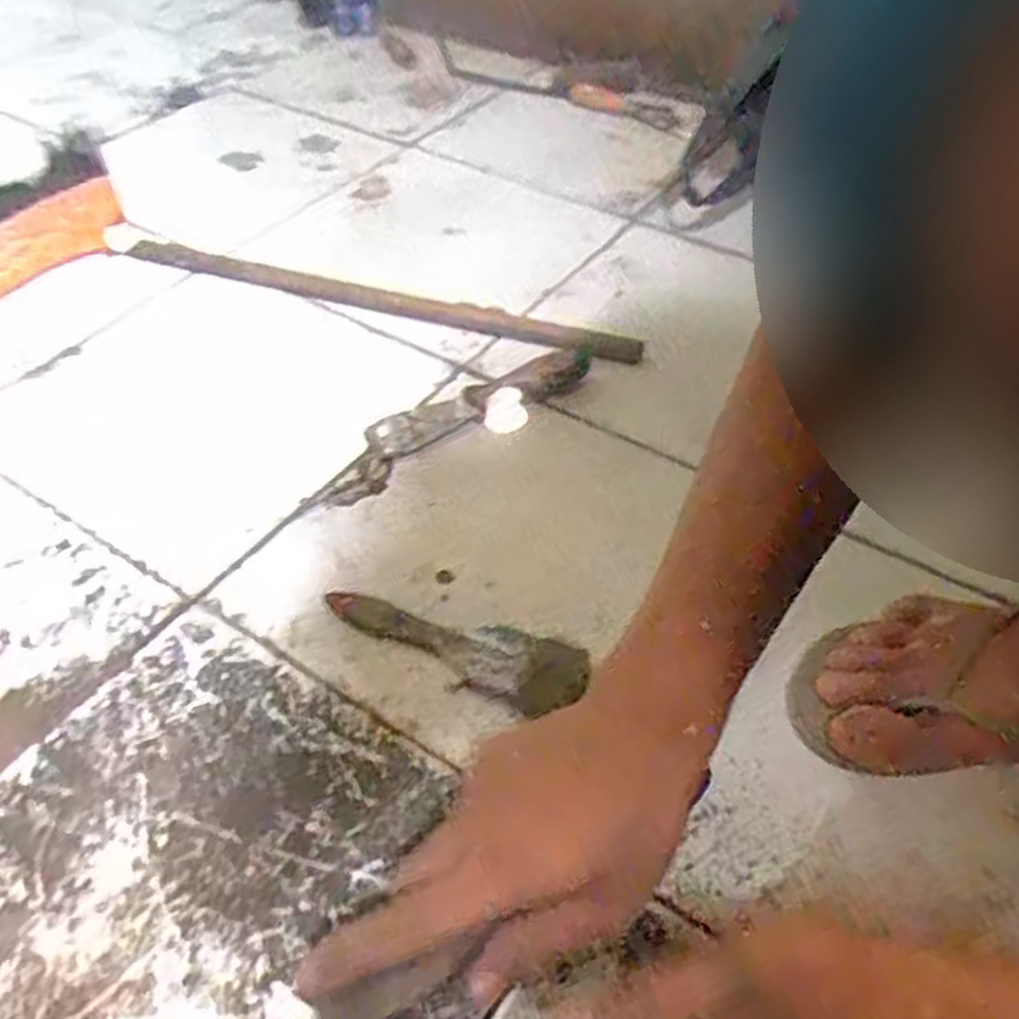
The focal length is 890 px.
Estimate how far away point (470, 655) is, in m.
0.548
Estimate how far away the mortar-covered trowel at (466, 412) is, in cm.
70.1
